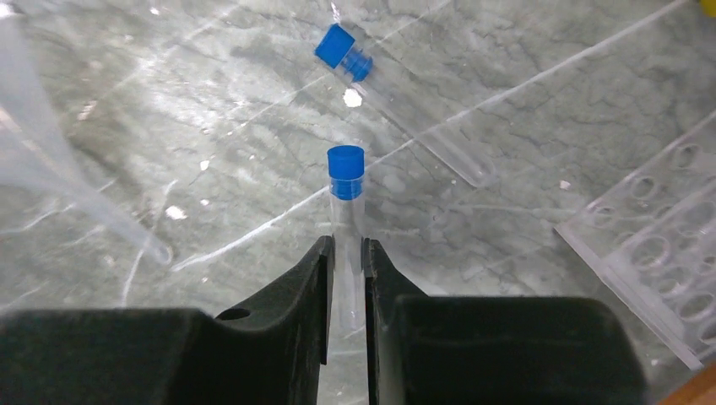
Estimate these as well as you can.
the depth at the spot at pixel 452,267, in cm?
17.6 cm
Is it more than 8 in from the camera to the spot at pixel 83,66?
no
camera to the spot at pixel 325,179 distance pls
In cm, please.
15.6 cm
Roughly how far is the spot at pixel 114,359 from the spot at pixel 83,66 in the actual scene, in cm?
14.9 cm
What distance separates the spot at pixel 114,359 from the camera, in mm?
31 mm
